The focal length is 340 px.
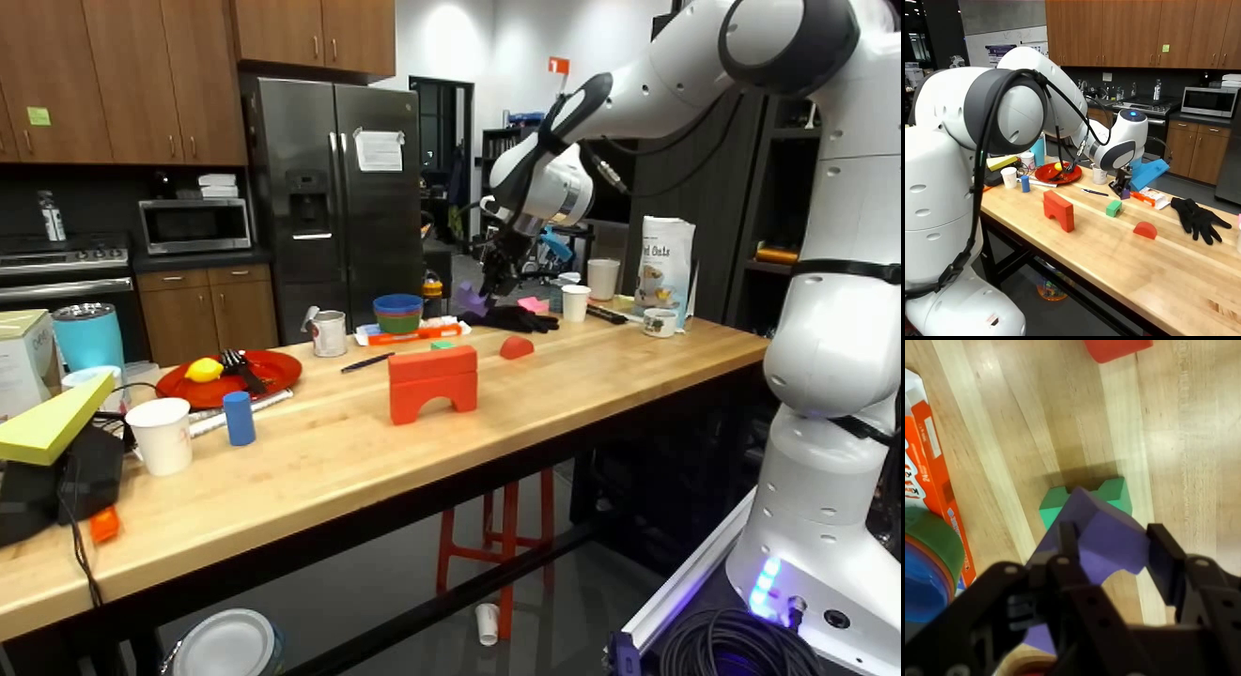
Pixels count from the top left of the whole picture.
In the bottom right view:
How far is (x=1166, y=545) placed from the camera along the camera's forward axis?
148 mm

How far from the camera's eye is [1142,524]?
33.3 cm

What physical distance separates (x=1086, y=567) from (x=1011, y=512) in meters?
0.213

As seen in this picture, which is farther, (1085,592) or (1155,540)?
(1155,540)

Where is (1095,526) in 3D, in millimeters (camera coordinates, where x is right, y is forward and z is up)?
(11, 162, -8)

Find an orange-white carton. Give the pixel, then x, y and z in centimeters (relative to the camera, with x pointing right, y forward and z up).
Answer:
(932,460), at (-13.6, 32.2, 4.5)

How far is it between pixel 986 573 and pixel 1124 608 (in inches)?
13.12

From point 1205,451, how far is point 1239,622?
0.210 metres

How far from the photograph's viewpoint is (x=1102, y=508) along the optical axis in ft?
0.562

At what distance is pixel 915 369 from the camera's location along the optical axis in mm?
295

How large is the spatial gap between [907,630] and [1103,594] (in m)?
3.040

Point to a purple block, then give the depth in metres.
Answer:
(1111, 545), 0.163 metres

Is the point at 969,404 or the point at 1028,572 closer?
the point at 1028,572

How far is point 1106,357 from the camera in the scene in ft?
0.751

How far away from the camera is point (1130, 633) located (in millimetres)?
83

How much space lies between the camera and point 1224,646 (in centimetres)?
7.9

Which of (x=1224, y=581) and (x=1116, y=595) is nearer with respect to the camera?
(x=1224, y=581)

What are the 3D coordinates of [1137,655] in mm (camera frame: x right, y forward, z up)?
(14, 74, -32)

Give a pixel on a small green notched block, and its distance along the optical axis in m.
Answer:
(1116,494), 0.284 m

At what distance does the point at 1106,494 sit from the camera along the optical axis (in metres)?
0.286
